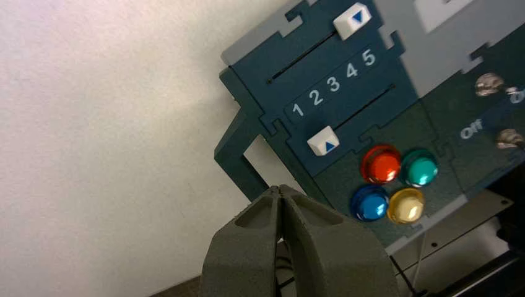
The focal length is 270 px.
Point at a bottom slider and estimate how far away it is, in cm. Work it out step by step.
Location: (322, 141)
Edge pixels: (312, 150), (335, 134)
Apparent size = √((335 − 312)² + (150 − 134)²) = 28 px
Physical size ≈ 2.0 cm
Depth = focal length × physical size ÷ apparent size = 270 × 2.0 ÷ 28 = 19.3 cm
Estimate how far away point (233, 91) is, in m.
0.176
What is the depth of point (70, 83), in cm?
23.7
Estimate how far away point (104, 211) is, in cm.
27.8
